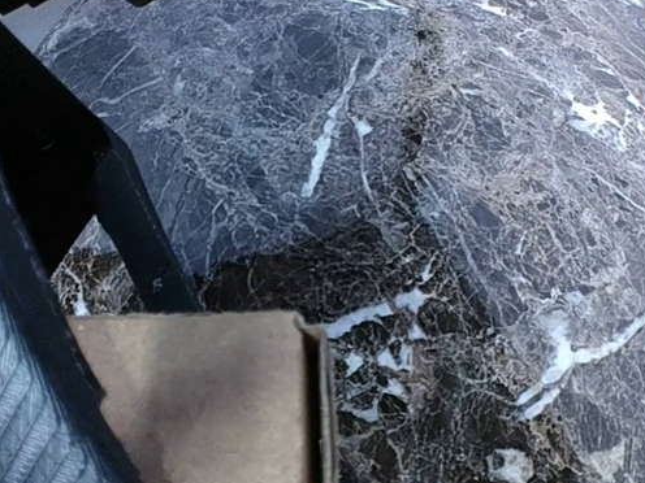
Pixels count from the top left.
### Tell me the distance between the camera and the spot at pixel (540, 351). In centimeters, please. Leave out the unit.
13.7

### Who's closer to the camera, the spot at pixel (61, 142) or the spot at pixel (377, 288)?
spot at pixel (61, 142)

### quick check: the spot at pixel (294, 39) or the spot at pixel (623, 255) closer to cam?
spot at pixel (623, 255)

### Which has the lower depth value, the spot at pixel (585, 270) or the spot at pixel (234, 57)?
spot at pixel (585, 270)

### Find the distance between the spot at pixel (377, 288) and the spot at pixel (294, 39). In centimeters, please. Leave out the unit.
14.5

